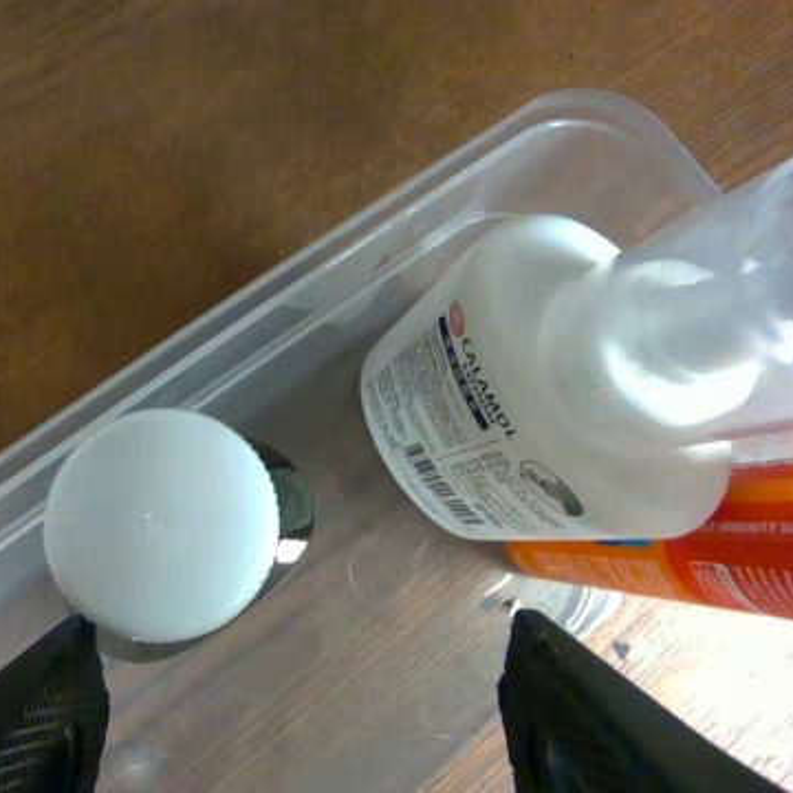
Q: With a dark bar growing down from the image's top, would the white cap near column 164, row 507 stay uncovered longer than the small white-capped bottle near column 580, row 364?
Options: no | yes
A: yes
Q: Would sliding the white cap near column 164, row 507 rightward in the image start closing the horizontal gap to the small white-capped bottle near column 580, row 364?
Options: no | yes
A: yes
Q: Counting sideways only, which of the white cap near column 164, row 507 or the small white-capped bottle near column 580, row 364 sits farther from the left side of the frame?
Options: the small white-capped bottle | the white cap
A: the small white-capped bottle
